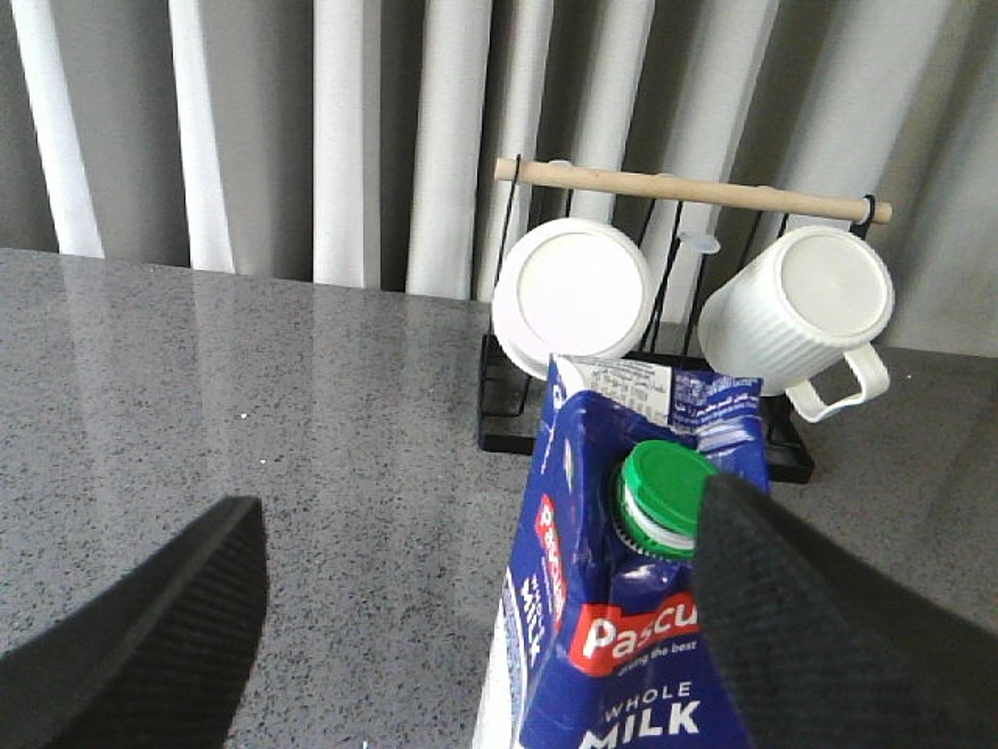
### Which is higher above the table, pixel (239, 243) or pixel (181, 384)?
Pixel (239, 243) is higher.

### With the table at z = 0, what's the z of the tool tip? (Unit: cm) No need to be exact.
The drop is 23 cm.

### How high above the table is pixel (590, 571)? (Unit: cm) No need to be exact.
Its height is 18 cm.

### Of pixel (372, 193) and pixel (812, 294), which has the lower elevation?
It's pixel (372, 193).

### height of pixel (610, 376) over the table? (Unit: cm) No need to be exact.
Its height is 20 cm.

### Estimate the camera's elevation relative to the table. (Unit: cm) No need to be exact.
It's 32 cm up.

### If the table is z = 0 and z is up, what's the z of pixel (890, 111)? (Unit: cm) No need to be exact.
It's 20 cm up.

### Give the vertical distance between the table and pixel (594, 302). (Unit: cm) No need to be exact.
It's 13 cm up.

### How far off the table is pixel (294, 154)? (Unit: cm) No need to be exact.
It's 10 cm up.

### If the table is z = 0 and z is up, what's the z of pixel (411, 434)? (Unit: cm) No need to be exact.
It's 0 cm up.

